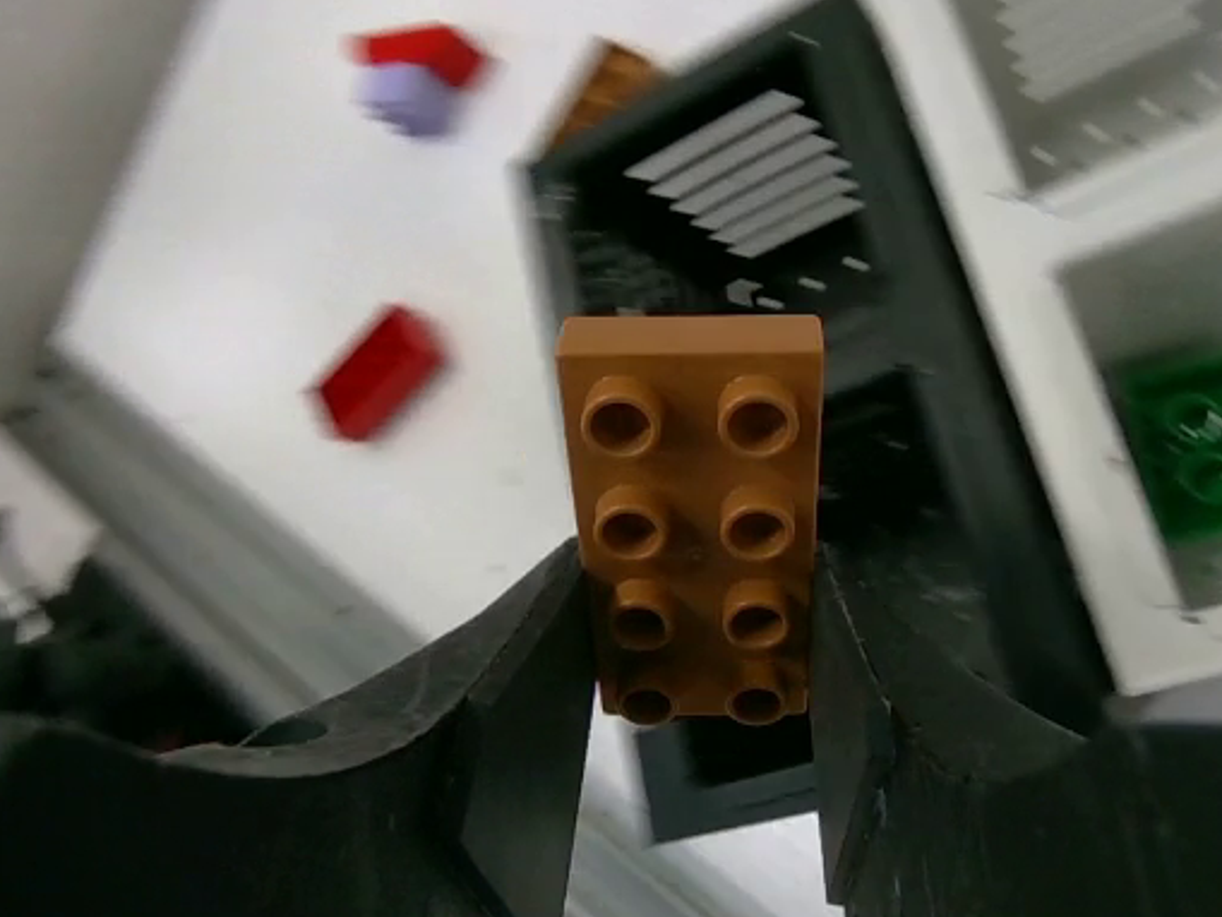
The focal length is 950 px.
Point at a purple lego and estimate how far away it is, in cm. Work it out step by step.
Pixel: (399, 92)
Edge pixels: (361, 82), (452, 113)
Apparent size = √((452 - 361)² + (113 - 82)²) = 96 px
True size ≈ 4.5 cm
Depth = focal length · true size / apparent size = 950 · 4.5 / 96 = 44.5 cm
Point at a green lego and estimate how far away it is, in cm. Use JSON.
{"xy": [1201, 440], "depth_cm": 24.8}
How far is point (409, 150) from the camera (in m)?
0.482
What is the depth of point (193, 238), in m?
0.555
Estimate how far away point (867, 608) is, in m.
0.111
